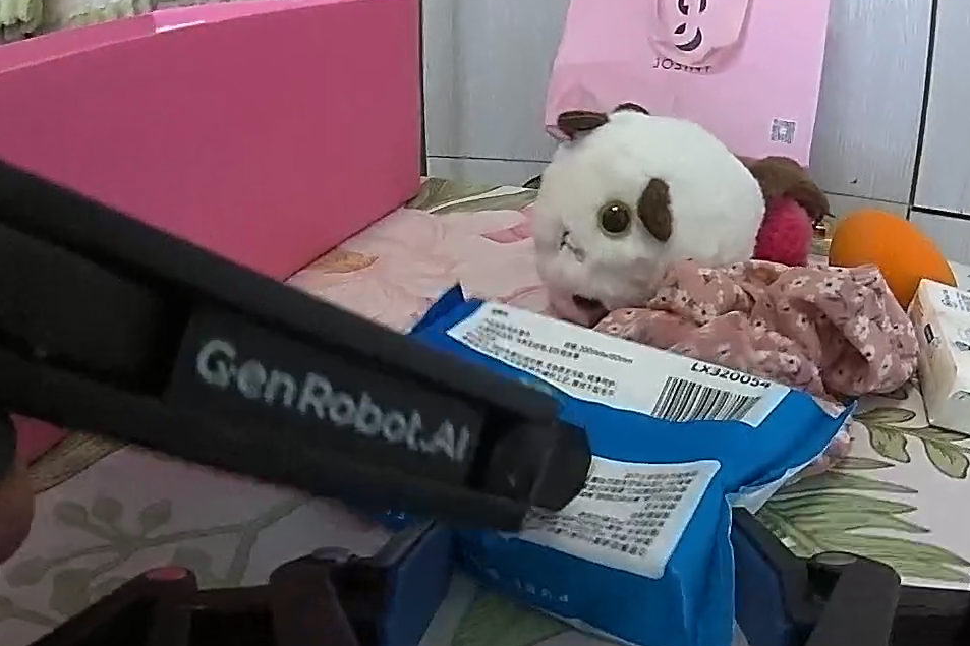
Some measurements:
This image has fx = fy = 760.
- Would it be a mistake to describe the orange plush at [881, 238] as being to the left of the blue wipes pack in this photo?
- Yes
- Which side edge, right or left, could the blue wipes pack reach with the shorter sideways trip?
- Right
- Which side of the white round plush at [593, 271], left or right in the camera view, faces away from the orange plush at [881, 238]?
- Left
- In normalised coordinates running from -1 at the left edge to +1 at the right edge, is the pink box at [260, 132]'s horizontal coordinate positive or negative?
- Negative
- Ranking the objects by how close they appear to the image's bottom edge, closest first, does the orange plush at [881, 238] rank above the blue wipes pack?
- No
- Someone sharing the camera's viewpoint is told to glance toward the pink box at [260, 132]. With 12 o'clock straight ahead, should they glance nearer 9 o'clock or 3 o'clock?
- 9 o'clock
